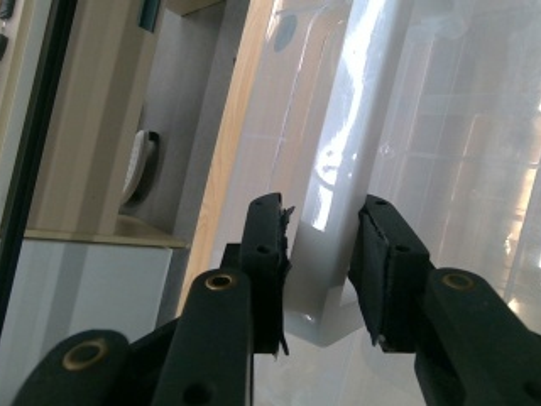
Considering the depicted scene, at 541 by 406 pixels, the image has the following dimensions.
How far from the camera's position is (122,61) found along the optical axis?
1.309 metres

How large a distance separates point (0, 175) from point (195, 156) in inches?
28.66

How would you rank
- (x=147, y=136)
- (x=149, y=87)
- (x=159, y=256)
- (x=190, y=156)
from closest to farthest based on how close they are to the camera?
(x=159, y=256) → (x=190, y=156) → (x=147, y=136) → (x=149, y=87)

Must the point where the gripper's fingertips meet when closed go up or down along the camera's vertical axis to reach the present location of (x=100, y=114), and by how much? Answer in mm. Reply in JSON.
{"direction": "up", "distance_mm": 317}

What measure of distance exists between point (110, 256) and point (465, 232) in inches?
53.56

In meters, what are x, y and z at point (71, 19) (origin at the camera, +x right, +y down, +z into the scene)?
(-0.481, -0.445, 0.894)

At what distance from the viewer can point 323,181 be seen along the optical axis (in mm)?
102

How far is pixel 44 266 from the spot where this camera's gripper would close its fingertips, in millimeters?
1370

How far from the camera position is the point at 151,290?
4.971 feet

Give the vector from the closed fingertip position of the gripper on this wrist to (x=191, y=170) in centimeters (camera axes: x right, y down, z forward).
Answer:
(-36.5, -15.6, 154.6)

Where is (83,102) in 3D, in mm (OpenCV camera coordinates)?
(-630, -340, 1247)

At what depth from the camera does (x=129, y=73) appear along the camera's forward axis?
1331 millimetres

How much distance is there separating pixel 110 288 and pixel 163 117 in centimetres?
92.6

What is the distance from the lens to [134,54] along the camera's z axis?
133.1 cm

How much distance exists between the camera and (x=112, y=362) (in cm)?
5.9

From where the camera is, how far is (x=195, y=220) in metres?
1.582

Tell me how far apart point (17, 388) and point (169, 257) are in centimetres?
65.4

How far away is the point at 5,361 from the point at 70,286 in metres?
0.287

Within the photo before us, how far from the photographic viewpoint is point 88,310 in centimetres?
135.7

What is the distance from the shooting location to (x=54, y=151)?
1.219 metres

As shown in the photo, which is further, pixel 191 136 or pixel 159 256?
pixel 191 136

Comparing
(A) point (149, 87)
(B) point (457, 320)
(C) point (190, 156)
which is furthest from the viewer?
(A) point (149, 87)

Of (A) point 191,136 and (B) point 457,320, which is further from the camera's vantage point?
(A) point 191,136

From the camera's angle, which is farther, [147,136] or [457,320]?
[147,136]

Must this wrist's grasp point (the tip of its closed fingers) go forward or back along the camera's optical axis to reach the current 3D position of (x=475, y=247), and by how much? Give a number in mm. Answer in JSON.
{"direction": "forward", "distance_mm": 123}

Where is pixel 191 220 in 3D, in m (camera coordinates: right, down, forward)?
(-0.340, 0.077, 1.601)

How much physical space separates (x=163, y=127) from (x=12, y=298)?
103.1 centimetres
